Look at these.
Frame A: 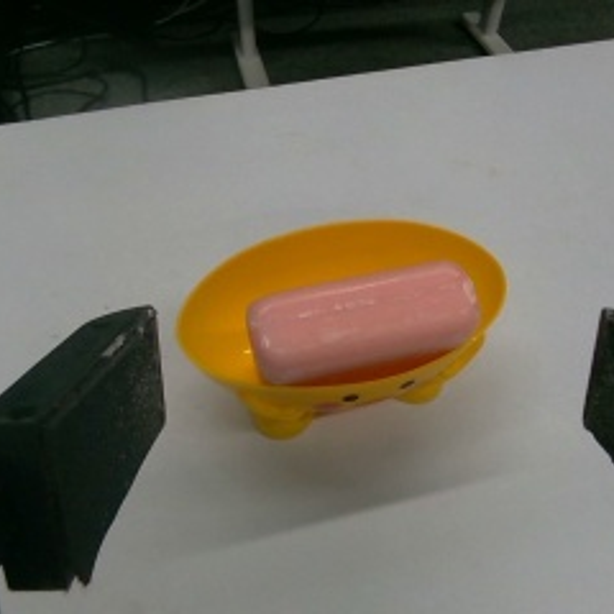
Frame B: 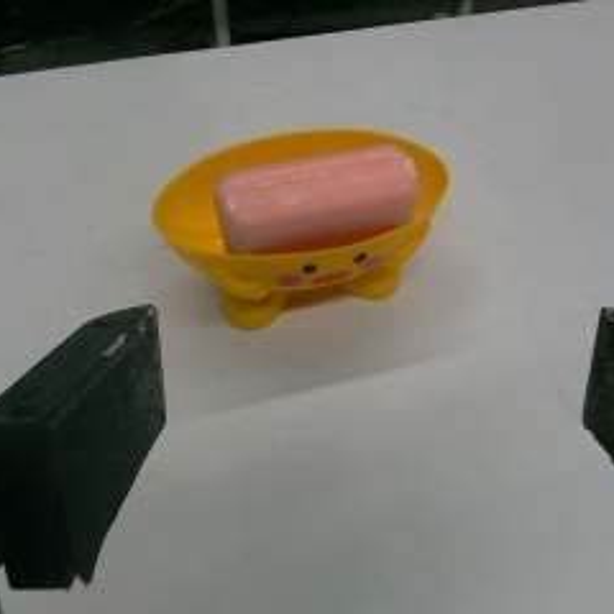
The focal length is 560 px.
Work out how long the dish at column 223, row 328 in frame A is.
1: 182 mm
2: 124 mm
2: 124 mm
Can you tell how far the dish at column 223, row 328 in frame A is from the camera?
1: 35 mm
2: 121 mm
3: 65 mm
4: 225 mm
4: 225 mm
